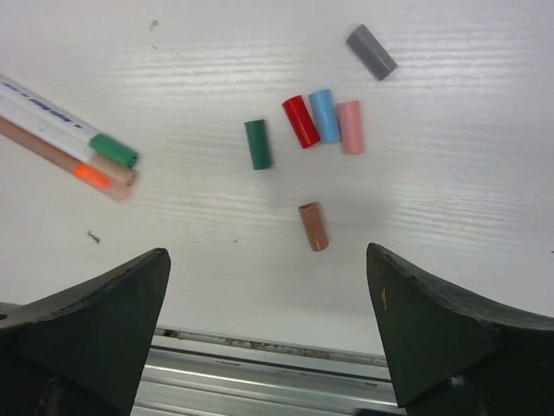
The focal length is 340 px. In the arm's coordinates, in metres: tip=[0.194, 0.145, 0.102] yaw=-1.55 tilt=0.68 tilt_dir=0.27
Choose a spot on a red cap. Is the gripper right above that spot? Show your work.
Red cap: pixel (295, 107)
Where the gripper would land: (294, 212)
Offset right in the picture ≈ 0.001 m
Offset up in the picture ≈ 0.066 m
Picture right, in the arm's axes = (cos(yaw), sin(yaw)) = (cos(-1.55), sin(-1.55)) = (0.021, -1.000)
Picture up, in the arm's axes = (-sin(yaw), cos(yaw)) = (1.000, 0.021)
Move = offset right × picture right + offset up × picture up = 0.001 × (0.021, -1.000) + 0.066 × (1.000, 0.021) = (0.066, 0.000) m
New position = tip + move = (0.194, 0.145) + (0.066, 0.000) = (0.260, 0.145) m
Length of the move = √(0.066² + 0.000²) = 0.066 m
Lined up (within 0.02 m)? 0.066 ≥ 0.02, so no
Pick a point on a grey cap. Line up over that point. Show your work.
Grey cap: pixel (362, 42)
Where the gripper would land: (294, 212)
Offset right in the picture ≈ 0.039 m
Offset up in the picture ≈ 0.099 m
Picture right, in the arm's axes = (cos(yaw), sin(yaw)) = (cos(-1.55), sin(-1.55)) = (0.021, -1.000)
Picture up, in the arm's axes = (-sin(yaw), cos(yaw)) = (1.000, 0.021)
Move = offset right × picture right + offset up × picture up = 0.039 × (0.021, -1.000) + 0.099 × (1.000, 0.021) = (0.100, -0.037) m
New position = tip + move = (0.194, 0.145) + (0.100, -0.037) = (0.294, 0.108) m
Length of the move = √(0.100² + (-0.037)²) = 0.107 m
Lined up to begin with (within 0.02 m)? 0.107 ≥ 0.02, so no
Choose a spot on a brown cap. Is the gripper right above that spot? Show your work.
Brown cap: pixel (310, 214)
Where the gripper would land: (294, 212)
Offset right in the picture ≈ 0.010 m
Offset up in the picture ≈ 0.001 m
Picture right, in the arm's axes = (cos(yaw), sin(yaw)) = (cos(-1.55), sin(-1.55)) = (0.021, -1.000)
Picture up, in the arm's axes = (-sin(yaw), cos(yaw)) = (1.000, 0.021)
Move = offset right × picture right + offset up × picture up = 0.010 × (0.021, -1.000) + 0.001 × (1.000, 0.021) = (0.001, -0.010) m
New position = tip + move = (0.194, 0.145) + (0.001, -0.010) = (0.195, 0.135) m
Length of the move = √(0.001² + (-0.010)²) = 0.010 m
Lined up (within 0.02 m)? 0.010 < 0.02, so yes
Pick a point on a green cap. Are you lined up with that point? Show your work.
Green cap: pixel (102, 143)
Where the gripper would land: (294, 212)
Offset right in the picture ≈ -0.129 m
Offset up in the picture ≈ 0.047 m
Picture right, in the arm's axes = (cos(yaw), sin(yaw)) = (cos(-1.55), sin(-1.55)) = (0.021, -1.000)
Picture up, in the arm's axes = (-sin(yaw), cos(yaw)) = (1.000, 0.021)
Move = offset right × picture right + offset up × picture up = -0.129 × (0.021, -1.000) + 0.047 × (1.000, 0.021) = (0.044, 0.130) m
New position = tip + move = (0.194, 0.145) + (0.044, 0.130) = (0.238, 0.275) m
Length of the move = √(0.044² + 0.130²) = 0.137 m
Lined up (within 0.02 m)? 0.137 ≥ 0.02, so no
